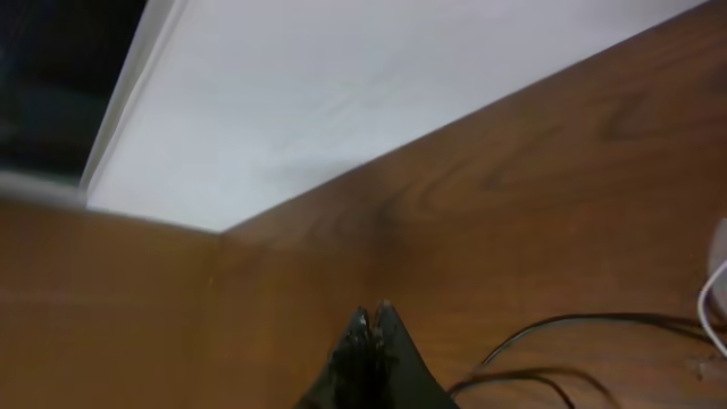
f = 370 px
Of point (556, 353) and the white wall at (340, 92), which has the smaller depth?
Answer:
It's point (556, 353).
Is the distance from the camera to point (123, 122) smaller than the distance from the camera to point (166, 283)? Answer yes or no.
Answer:
yes
How far off is point (323, 269) from whoever took this picture (cm)?
Answer:
The camera is 67.8 cm from point (323, 269).
Looking at this photo, what's the depth of point (576, 248) (cm)?
Answer:
Maybe 36.2 cm.
